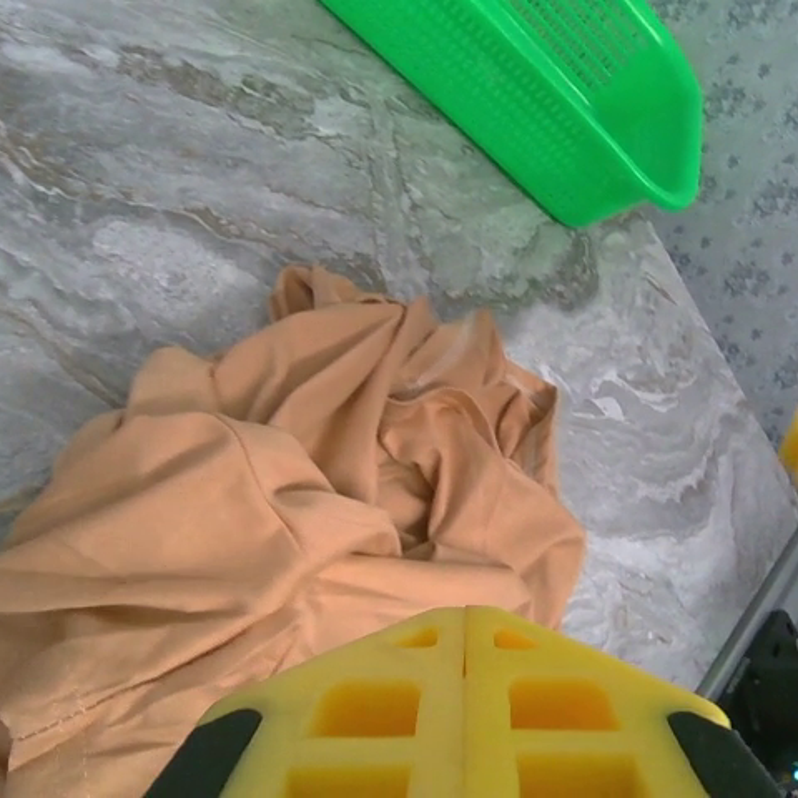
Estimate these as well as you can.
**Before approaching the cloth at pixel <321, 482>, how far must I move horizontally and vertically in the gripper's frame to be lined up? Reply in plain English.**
It's 2.2 inches left and 2.8 inches down.

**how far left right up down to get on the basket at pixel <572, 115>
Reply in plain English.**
Just 3.0 inches right and 2.2 inches up.

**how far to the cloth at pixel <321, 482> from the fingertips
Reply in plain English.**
Estimated at 7.0 inches.

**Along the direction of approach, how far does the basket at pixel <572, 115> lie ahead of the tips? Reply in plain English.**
About 16.7 inches.

